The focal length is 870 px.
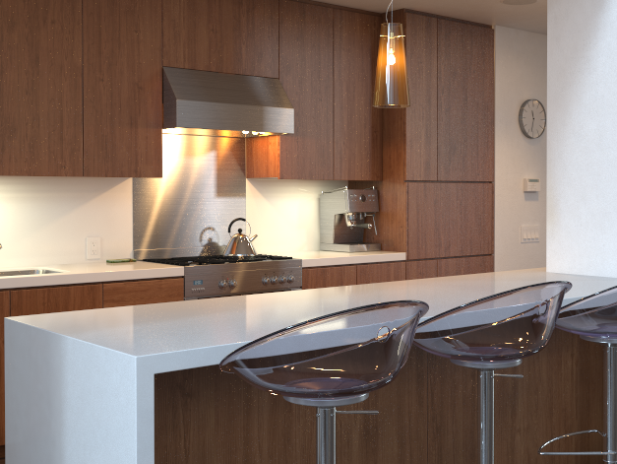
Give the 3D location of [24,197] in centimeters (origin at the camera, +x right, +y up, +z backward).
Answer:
(-155, 19, -487)

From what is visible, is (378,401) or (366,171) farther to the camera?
(366,171)

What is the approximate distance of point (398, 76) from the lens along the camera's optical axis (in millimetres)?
3339

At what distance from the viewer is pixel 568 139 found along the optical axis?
423 centimetres

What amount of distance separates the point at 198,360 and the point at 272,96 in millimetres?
3217

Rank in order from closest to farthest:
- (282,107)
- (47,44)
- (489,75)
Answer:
(47,44) < (282,107) < (489,75)

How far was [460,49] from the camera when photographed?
611cm

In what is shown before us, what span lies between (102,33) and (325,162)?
1.66 m

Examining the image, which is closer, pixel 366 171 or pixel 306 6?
pixel 306 6

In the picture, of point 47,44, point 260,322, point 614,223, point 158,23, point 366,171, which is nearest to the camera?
point 260,322

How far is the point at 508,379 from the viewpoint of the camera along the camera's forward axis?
350cm

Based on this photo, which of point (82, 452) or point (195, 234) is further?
point (195, 234)

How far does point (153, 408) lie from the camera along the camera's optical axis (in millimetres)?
2208

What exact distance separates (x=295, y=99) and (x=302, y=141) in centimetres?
27

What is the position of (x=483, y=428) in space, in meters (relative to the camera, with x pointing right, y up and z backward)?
(0.51, -0.57, -2.55)

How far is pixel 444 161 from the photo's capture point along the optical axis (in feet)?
19.8

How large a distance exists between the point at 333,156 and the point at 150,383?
3.67 metres

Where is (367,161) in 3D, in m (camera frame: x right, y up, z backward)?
(0.40, 0.48, -5.91)

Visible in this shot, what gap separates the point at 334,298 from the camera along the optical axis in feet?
10.8

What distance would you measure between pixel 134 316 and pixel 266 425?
55 centimetres

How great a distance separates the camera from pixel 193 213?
551cm

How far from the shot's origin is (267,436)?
2.77m

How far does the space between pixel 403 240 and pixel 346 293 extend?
2.42 meters
